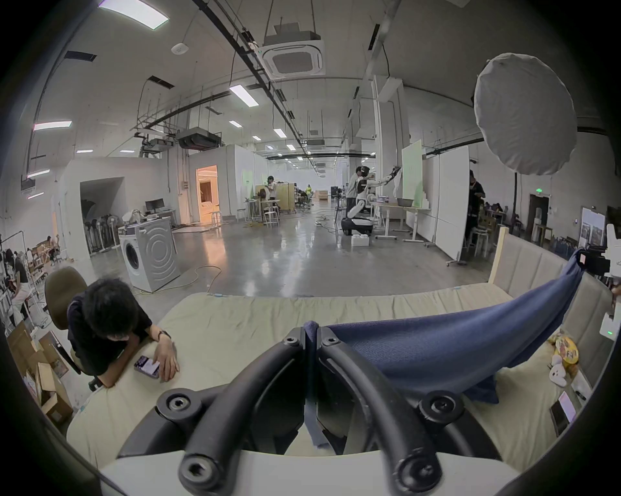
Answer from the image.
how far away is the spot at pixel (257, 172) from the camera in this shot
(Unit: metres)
Somewhere near 6.75 m.
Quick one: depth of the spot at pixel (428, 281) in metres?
That's 1.93 m.
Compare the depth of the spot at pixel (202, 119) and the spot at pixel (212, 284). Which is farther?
The spot at pixel (202, 119) is the more distant one.
